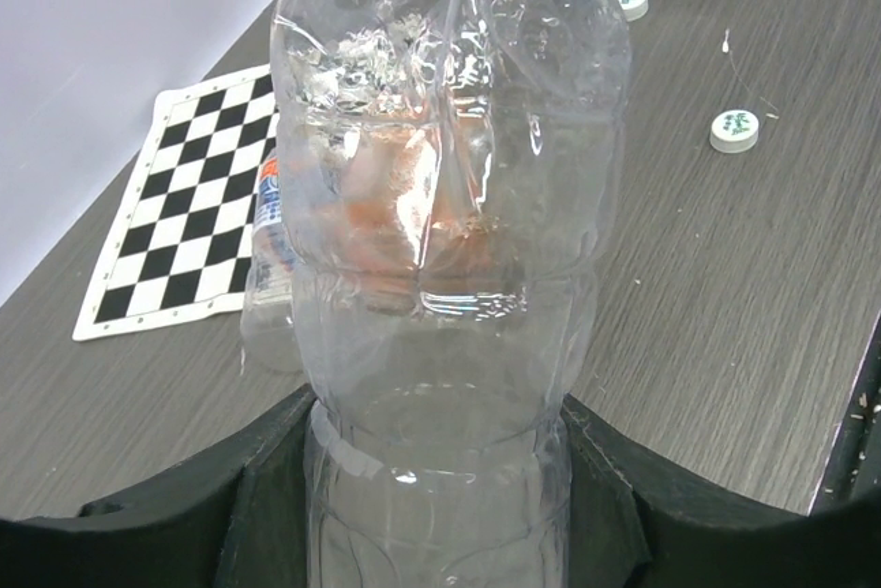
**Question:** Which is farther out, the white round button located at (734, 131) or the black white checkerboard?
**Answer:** the black white checkerboard

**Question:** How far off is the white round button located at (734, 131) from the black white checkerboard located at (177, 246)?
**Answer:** 47.3 cm

